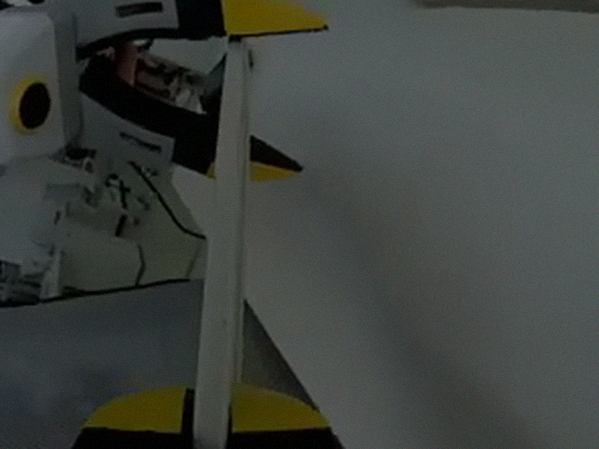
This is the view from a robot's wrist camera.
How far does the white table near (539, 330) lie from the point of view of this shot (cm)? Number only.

15.5

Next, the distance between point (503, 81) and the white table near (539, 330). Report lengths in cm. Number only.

11.8

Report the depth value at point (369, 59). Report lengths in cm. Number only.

29.6

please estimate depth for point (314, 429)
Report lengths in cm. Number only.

9.0

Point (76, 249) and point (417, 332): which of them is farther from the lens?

point (76, 249)

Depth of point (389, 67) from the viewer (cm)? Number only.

27.4

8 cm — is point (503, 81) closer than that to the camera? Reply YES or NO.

NO

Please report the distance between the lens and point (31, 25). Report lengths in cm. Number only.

14.9

